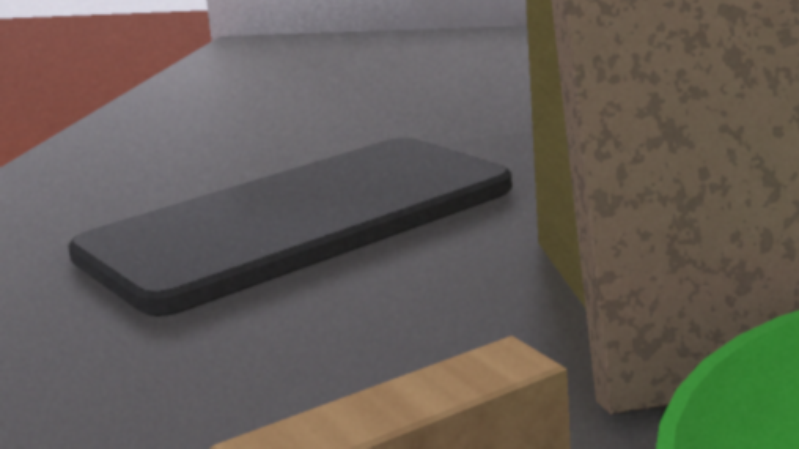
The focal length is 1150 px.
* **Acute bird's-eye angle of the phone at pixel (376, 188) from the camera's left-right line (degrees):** 37°
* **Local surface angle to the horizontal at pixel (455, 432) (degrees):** 90°
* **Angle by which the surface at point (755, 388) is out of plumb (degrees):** 41°
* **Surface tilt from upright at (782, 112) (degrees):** 14°
